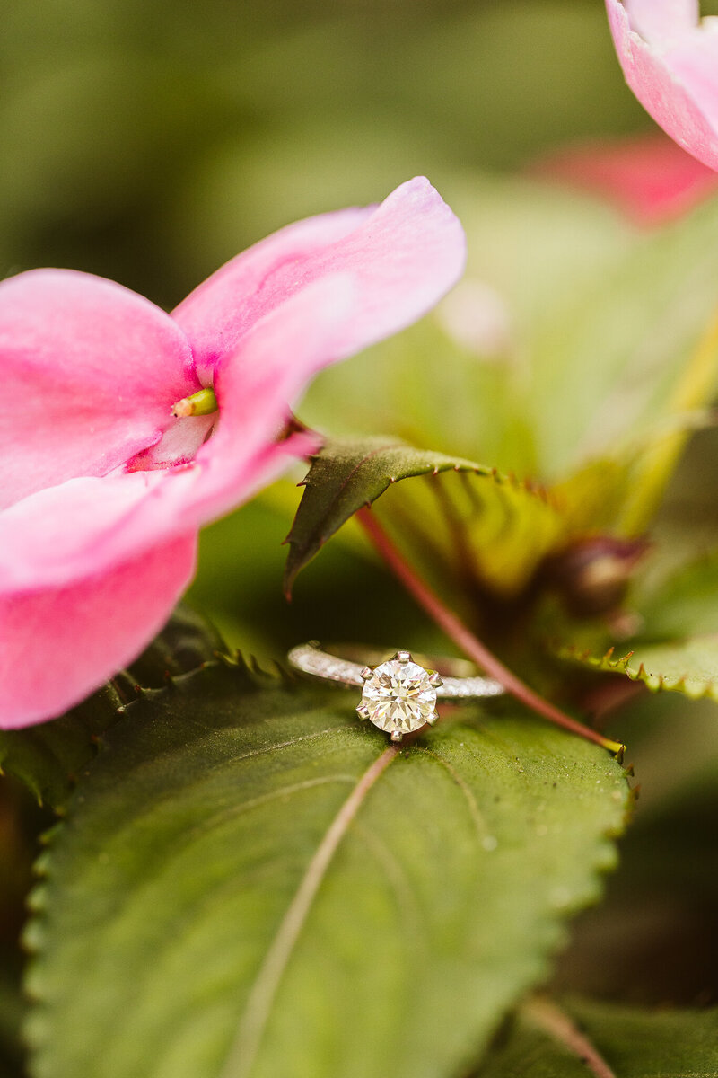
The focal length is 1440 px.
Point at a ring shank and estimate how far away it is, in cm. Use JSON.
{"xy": [354, 673], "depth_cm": 13.1}
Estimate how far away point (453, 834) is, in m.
0.109
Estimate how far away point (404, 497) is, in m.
0.146
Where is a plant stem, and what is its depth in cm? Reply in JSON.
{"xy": [468, 636], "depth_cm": 13.5}
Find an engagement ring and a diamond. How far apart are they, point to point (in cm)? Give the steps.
Engagement ring: pixel (395, 685), depth: about 12.4 cm
Diamond: pixel (399, 696), depth: about 12.3 cm
Gap across the image: about 0.1 cm
Depth gap = 12.4 - 12.3 = 0.1 cm
Straight-line distance = sqrt(gap across the image^2 + depth gap^2) = sqrt(0.1^2 + 0.1^2) = 0.1 cm
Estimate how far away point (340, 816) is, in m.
0.109
